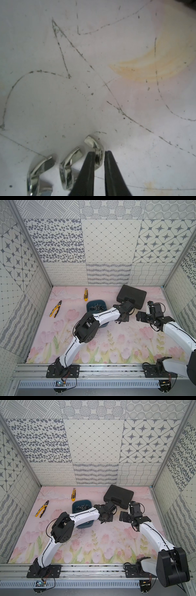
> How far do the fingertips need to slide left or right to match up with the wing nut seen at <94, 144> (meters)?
0.006 meters to the left
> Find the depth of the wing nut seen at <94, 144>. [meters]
approximately 0.109 meters
